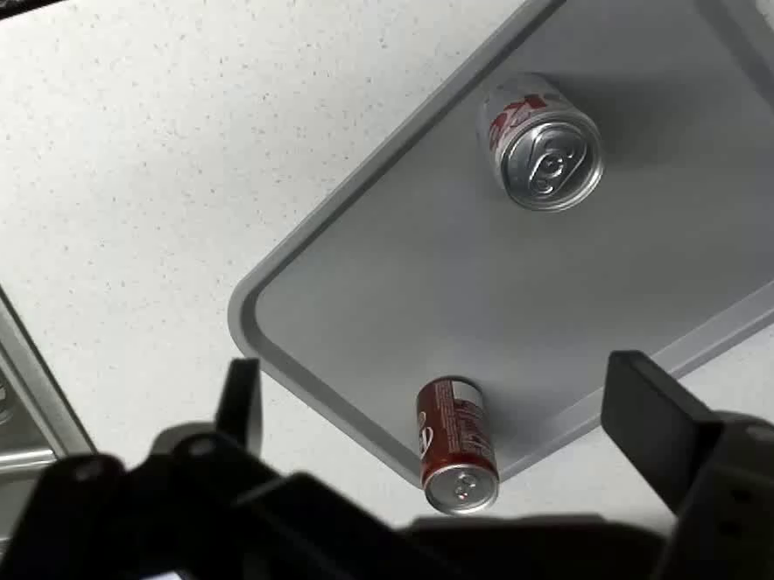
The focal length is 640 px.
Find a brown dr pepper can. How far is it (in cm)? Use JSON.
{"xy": [457, 456], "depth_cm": 49.4}
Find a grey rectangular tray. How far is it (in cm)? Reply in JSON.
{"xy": [430, 283], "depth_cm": 50.0}
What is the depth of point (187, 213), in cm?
49.3
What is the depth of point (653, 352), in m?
0.51
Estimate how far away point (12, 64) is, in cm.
44.9
